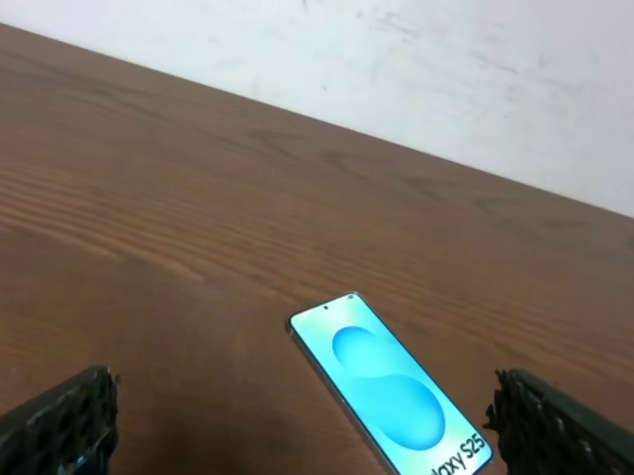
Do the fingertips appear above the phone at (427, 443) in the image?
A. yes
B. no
A. yes

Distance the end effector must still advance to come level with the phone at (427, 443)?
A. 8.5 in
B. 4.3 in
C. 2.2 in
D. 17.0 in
B. 4.3 in

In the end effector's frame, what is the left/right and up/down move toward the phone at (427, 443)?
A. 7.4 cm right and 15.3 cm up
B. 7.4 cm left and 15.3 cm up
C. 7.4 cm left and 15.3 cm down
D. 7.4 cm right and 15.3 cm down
D. 7.4 cm right and 15.3 cm down

